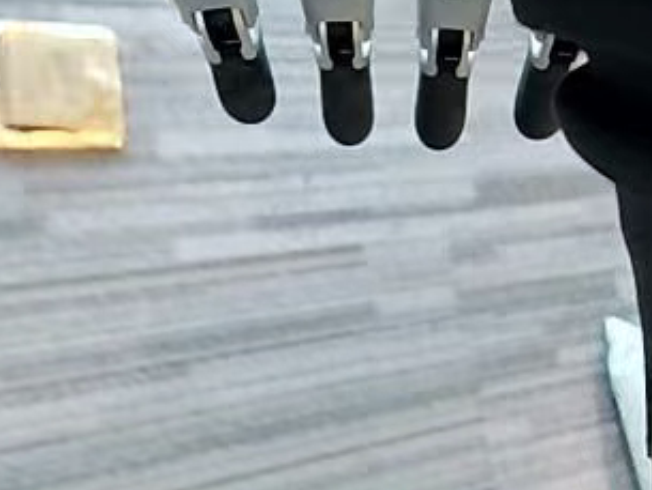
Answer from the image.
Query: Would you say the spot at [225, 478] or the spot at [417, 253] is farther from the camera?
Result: the spot at [417, 253]
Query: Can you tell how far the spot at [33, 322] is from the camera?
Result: 22.1 inches
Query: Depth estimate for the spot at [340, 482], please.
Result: 23.5 inches
